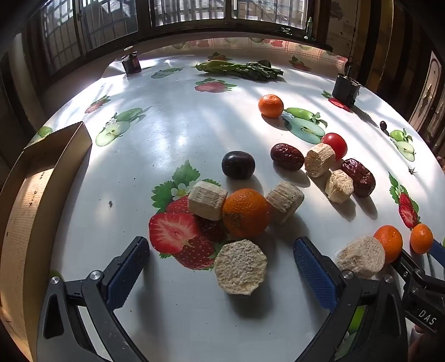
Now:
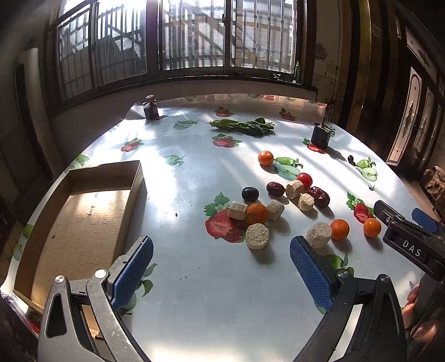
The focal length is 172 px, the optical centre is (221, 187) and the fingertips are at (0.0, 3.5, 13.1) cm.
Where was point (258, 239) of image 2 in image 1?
[240, 280]
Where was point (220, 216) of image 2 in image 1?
[177, 209]
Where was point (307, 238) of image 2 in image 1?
[338, 264]
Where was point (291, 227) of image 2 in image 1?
[311, 236]
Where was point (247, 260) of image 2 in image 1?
[217, 312]
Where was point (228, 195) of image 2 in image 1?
[199, 166]
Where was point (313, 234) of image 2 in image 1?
[355, 264]
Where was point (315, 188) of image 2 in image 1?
[353, 161]
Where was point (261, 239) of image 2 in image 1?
[247, 281]
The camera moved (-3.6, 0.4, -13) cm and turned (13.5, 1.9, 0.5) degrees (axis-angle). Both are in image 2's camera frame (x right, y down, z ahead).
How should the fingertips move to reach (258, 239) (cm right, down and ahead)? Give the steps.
Match in image 1: (240, 280)
Lens distortion: significant, but it mostly cancels in the depth
Without the rotation = (240, 280) rotated by (-13.5, -1.9, -0.5) degrees = (238, 341)
Parallax in y = 341 - 239 = 102 px
Pixels from centre = 341 - 187 = 154 px
Depth = (focal length * move down - pixels from centre * move ahead) / parallax = (172 * 0.4 - 154 * (-13)) / 102 = (68.8 - (-2002)) / 102 = 2070.8 / 102 = 20.3 cm
Right of the camera ~ 4.6 cm
Down from the camera ~ 6.4 cm
Offset = (right, down, depth) - fingertips = (4.6, 6.4, 20.3) - (0.0, 3.5, 13.1) = (4.6, 2.9, 7.2) cm
Is that point where the fingertips would close? no
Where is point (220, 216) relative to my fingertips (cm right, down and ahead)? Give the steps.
Match in image 1: (177, 209)
Lens distortion: small
Without the rotation = (177, 209) rotated by (-13.5, -1.9, -0.5) degrees = (168, 253)
Parallax in x = 168 - 220 = -52 px
Pixels from centre = 168 - 221 = -53 px
Depth = (focal length * move right - pixels from centre * move ahead) / parallax = (172 * (-3.6) - (-53) * (-13)) / (-52) = (-619.2 - 689) / (-52) = -1308.2 / (-52) = 25.2 cm
Right of the camera = (x - centre x) * depth / focal length = (220 - 221) * 25.2 / 172 = -0.1 cm
Down from the camera = (y - centre y) * depth / focal length = (216 - 187) * 25.2 / 172 = 4.2 cm
Offset = (right, down, depth) - fingertips = (-0.1, 4.2, 25.2) - (0.0, 3.5, 13.1) = (-0.1, 0.7, 12.1) cm
Is that point where the fingertips would close? no
